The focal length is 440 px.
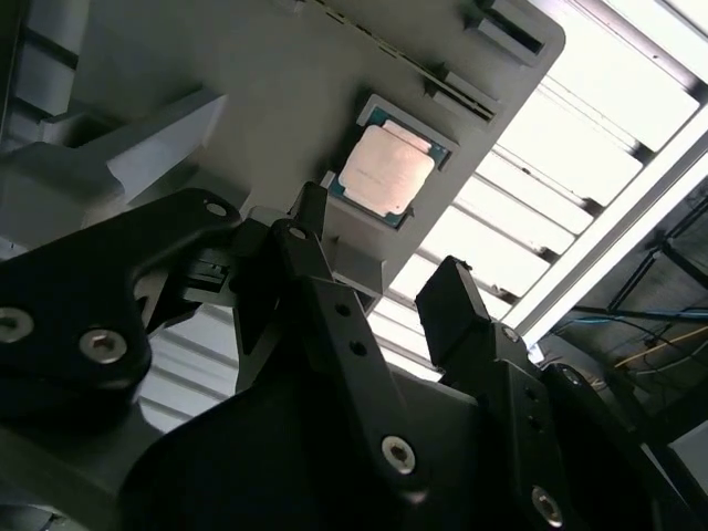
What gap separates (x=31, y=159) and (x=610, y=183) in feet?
0.935

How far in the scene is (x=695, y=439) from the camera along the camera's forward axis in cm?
111.0

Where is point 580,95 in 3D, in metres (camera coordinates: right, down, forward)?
(0.126, -0.093, 0.239)

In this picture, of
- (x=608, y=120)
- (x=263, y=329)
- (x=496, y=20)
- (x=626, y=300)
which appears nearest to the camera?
(x=263, y=329)

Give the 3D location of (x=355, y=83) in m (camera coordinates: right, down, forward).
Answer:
(0.002, -0.096, 0.233)

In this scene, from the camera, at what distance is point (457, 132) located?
0.243 metres

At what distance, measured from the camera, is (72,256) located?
0.073 m

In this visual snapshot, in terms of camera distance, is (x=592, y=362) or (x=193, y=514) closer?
(x=193, y=514)

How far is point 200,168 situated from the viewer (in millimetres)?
258

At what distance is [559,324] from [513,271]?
112.6 centimetres

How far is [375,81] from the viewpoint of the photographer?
232 mm

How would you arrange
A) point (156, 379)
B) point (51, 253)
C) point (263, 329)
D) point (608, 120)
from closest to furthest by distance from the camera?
point (51, 253) < point (263, 329) < point (608, 120) < point (156, 379)

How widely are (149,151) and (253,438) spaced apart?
13.8cm

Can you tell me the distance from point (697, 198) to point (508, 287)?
115.5cm

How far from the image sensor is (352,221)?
27.3 centimetres

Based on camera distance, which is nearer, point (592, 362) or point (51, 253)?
point (51, 253)

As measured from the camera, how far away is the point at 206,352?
1.111ft

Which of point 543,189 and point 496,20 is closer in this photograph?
point 496,20

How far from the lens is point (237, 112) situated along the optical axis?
0.242 meters

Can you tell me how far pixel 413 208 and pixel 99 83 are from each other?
7.47 inches

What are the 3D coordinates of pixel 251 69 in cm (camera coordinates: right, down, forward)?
(-5.3, -10.3, 23.1)

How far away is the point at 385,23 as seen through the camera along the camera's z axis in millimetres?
219

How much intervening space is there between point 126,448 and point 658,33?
28.9 centimetres
